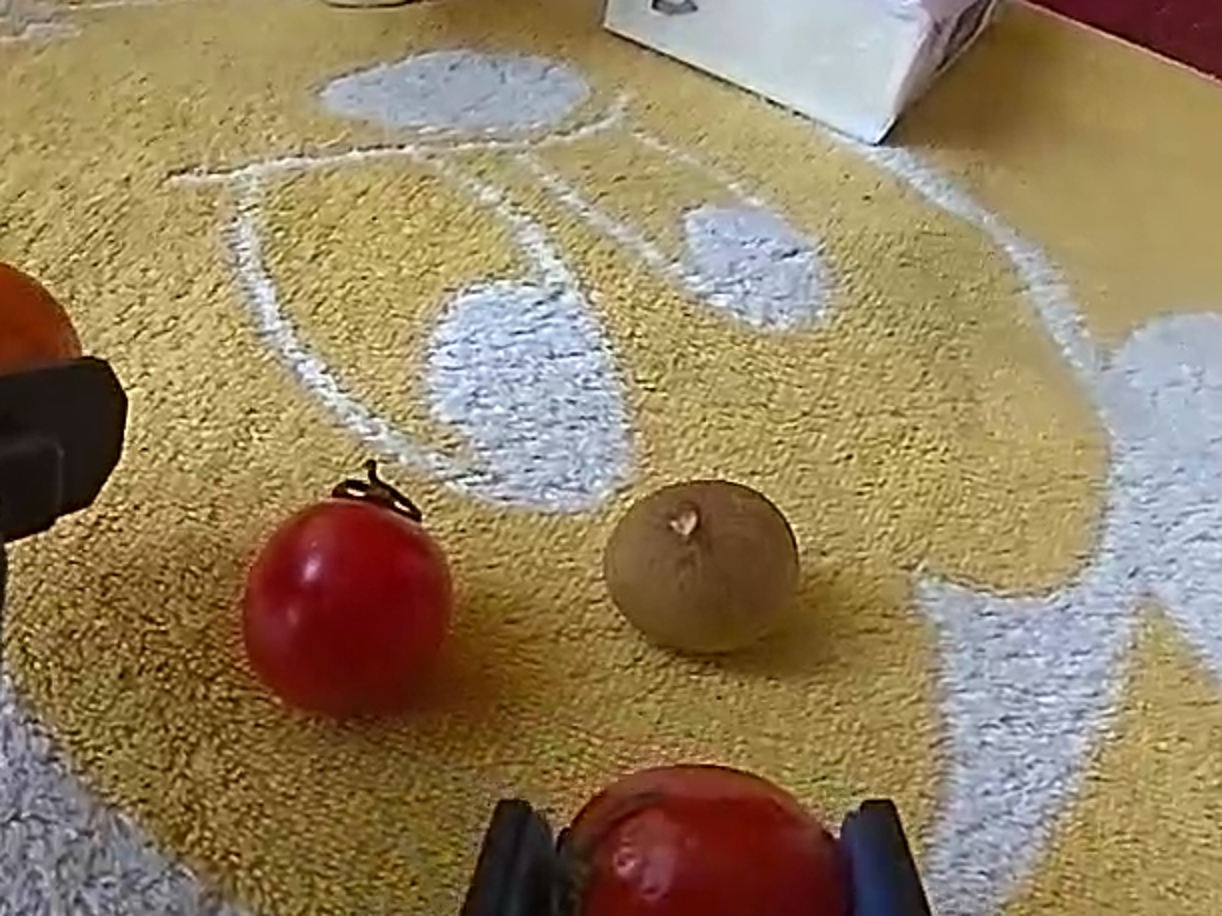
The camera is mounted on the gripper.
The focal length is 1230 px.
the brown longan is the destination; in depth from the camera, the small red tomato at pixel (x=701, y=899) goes farther
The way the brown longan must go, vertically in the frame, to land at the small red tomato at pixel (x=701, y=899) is down.
